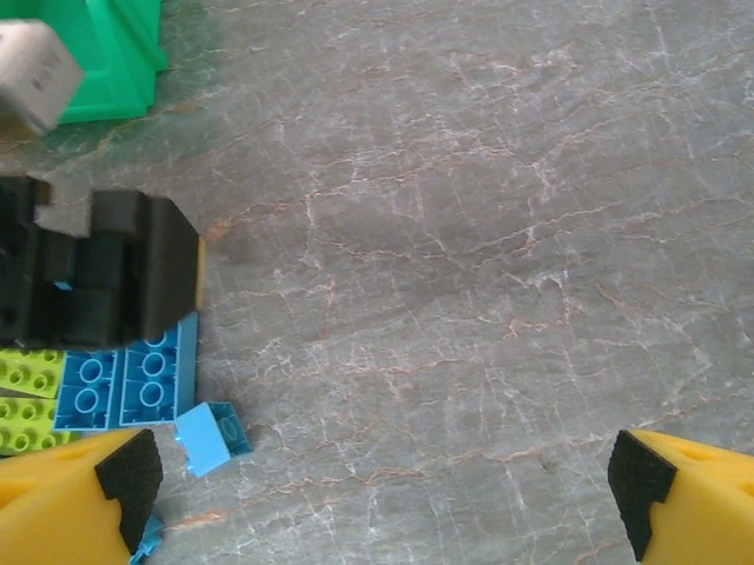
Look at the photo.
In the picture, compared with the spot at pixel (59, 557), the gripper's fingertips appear higher.
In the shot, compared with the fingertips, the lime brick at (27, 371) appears higher.
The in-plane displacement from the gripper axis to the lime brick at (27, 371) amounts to 21.0 centimeters left and 9.5 centimeters down.
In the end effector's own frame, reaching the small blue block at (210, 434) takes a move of 8.6 centimeters left, 9.9 centimeters down and 10.4 centimeters forward.
